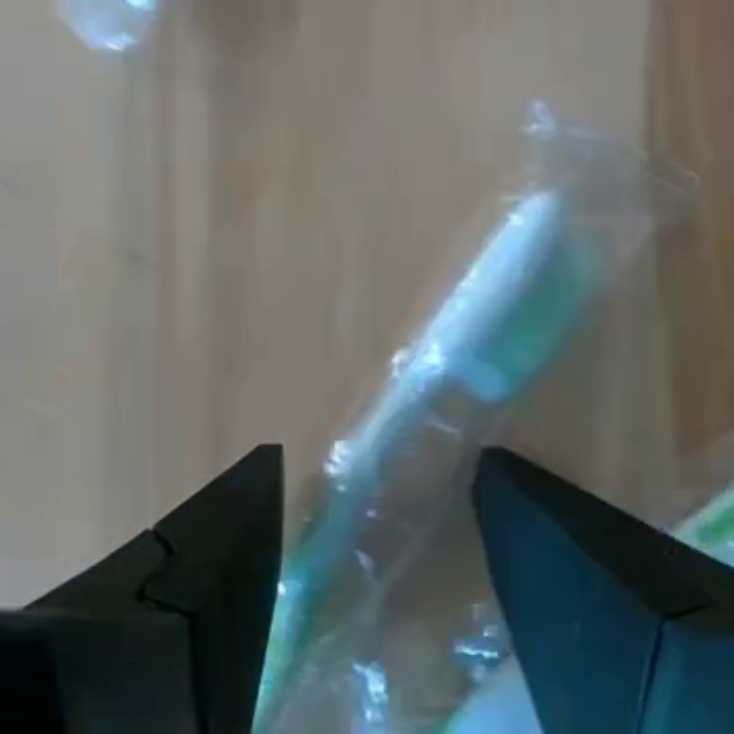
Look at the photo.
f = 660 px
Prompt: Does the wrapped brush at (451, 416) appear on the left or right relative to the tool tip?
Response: Hmm, right.

